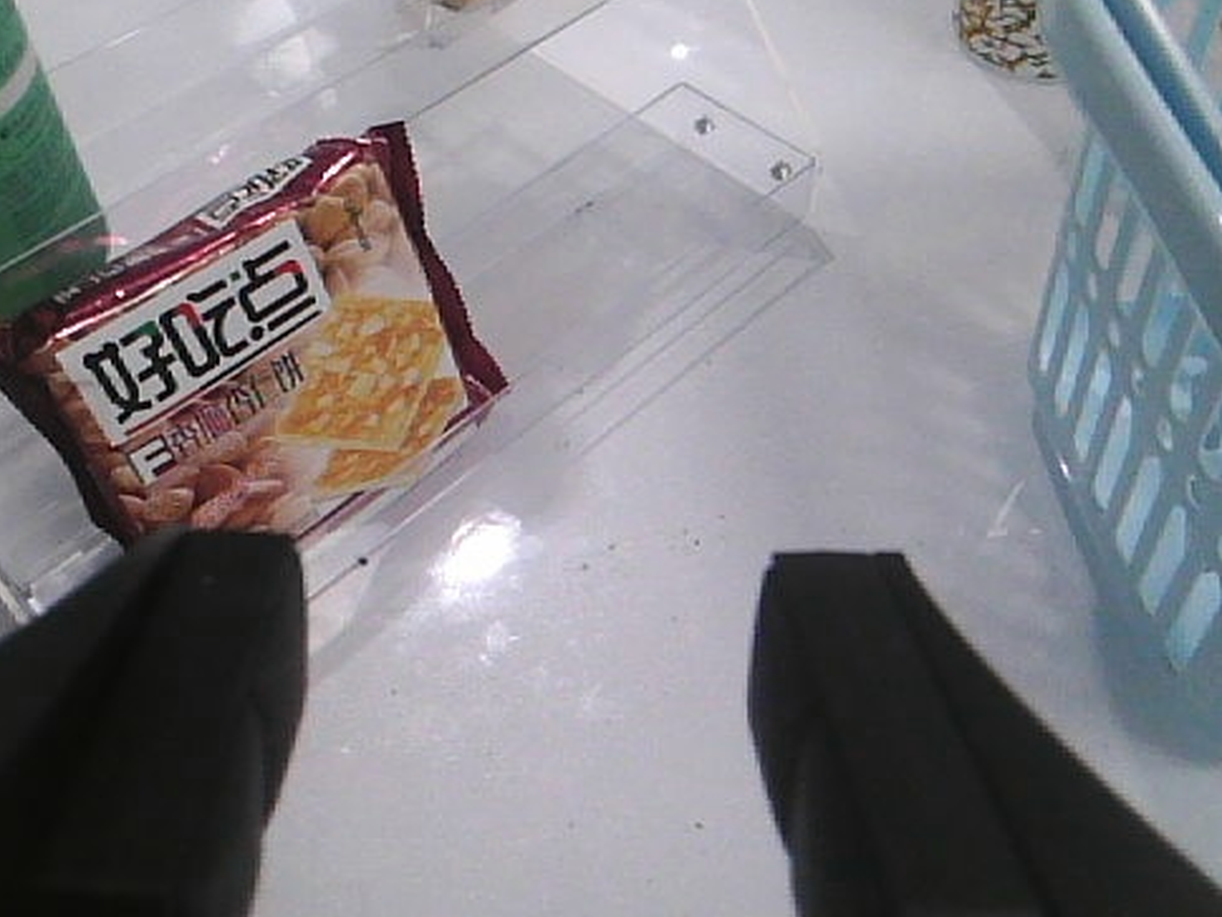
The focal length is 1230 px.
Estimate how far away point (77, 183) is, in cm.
37.7
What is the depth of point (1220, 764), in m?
0.38
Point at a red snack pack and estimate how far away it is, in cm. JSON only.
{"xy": [271, 367], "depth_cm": 38.7}
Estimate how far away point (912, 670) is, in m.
0.09
